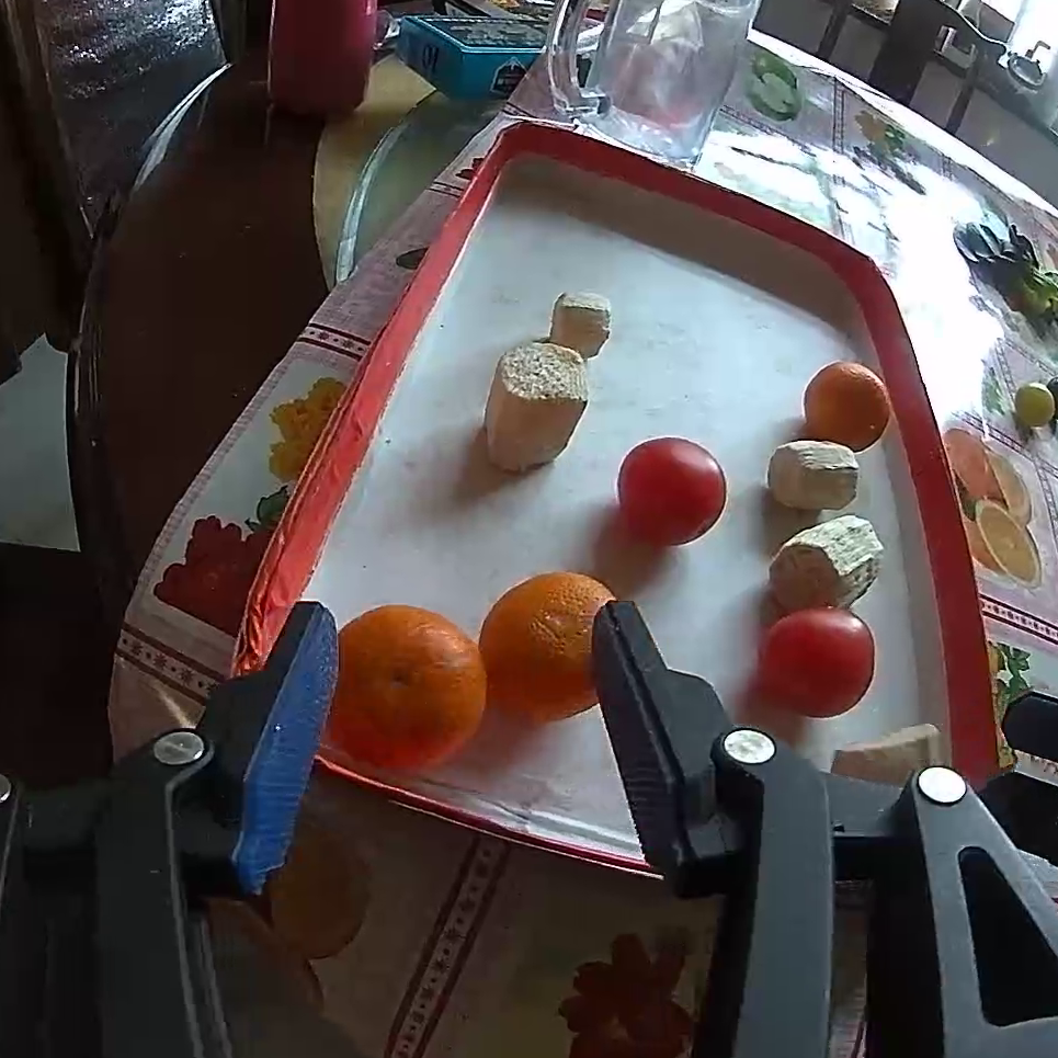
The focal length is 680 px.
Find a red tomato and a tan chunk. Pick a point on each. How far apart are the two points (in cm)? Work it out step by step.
Red tomato: pixel (669, 482), depth ~ 18.1 cm
Tan chunk: pixel (535, 409), depth ~ 18.8 cm
Difference across the image ~ 4.2 cm
Depth difference = 18.8 - 18.1 = 0.7 cm
Total distance = sqrt(difference across the image**2 + depth difference**2) = sqrt(4.2**2 + 0.7**2) = 4.3 cm
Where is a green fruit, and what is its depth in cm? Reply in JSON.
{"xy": [1034, 409], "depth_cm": 28.5}
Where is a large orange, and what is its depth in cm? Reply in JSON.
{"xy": [407, 706], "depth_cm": 12.6}
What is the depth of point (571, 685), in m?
0.140
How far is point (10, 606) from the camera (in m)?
0.355
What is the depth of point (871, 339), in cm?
28.5
